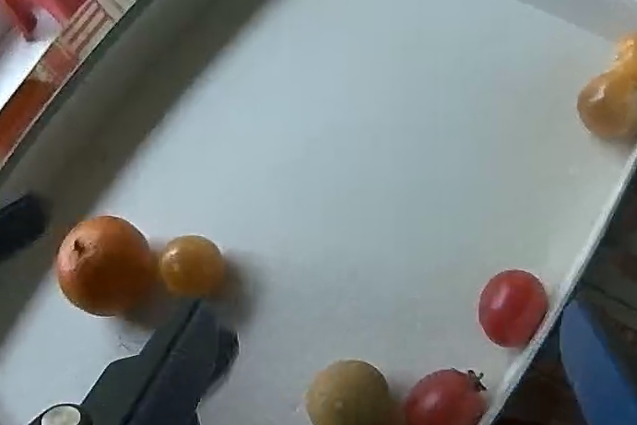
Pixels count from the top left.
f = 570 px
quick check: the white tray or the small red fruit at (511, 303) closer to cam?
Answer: the small red fruit
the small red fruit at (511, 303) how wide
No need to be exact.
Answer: about 21 mm
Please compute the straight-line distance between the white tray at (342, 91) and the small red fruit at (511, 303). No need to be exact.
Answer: about 112 mm
